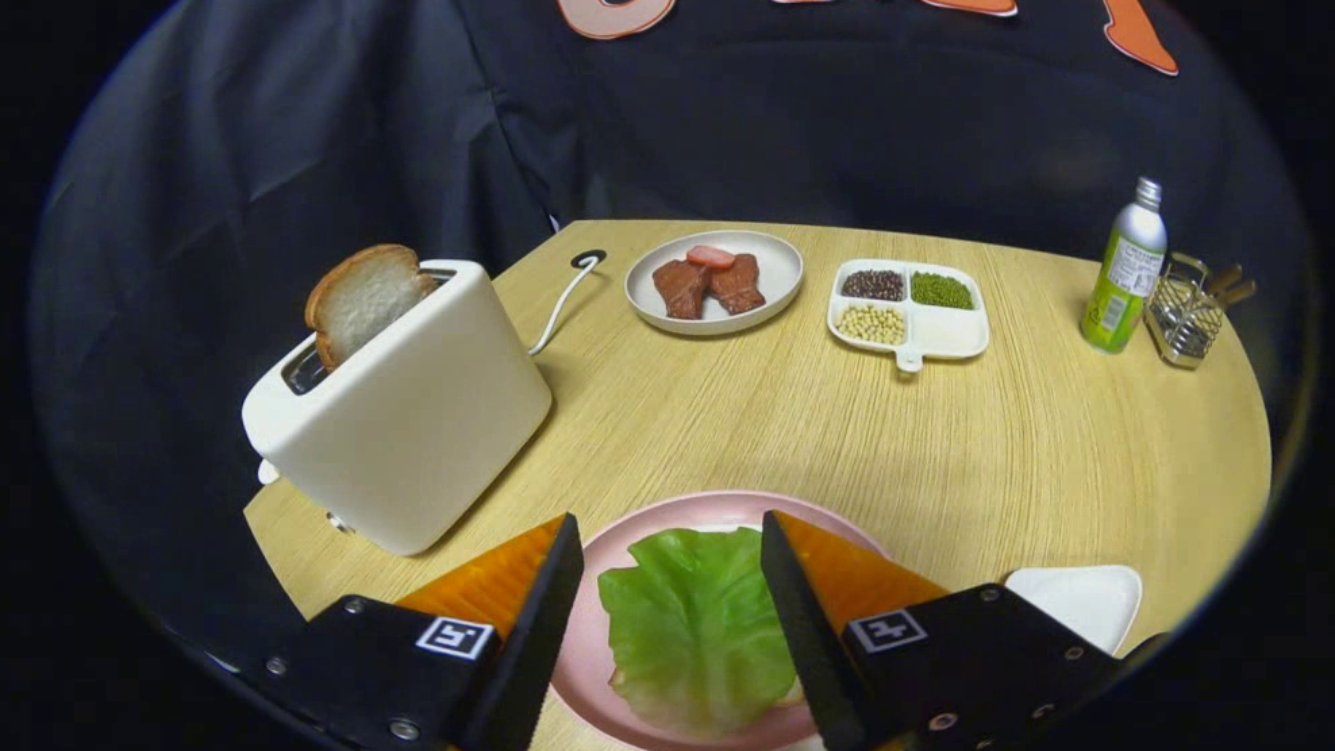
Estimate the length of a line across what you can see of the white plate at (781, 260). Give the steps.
Physical span ≈ 20.7 cm
Edge pixels: (626, 294), (801, 272)
Span in pixels = √((801 − 626)² + (294 − 272)²) = 176 px
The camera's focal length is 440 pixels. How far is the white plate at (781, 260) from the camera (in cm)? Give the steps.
Depth = focal length × physical span / span in pixels = 440 × 20.7 / 176 = 51.8 cm
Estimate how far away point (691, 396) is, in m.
0.378
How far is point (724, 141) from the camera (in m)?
0.712
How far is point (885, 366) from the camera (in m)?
0.357
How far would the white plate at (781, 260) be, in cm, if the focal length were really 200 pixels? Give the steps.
Depth = focal length × physical span / span in pixels = 200 × 20.7 / 176 = 23.5 cm
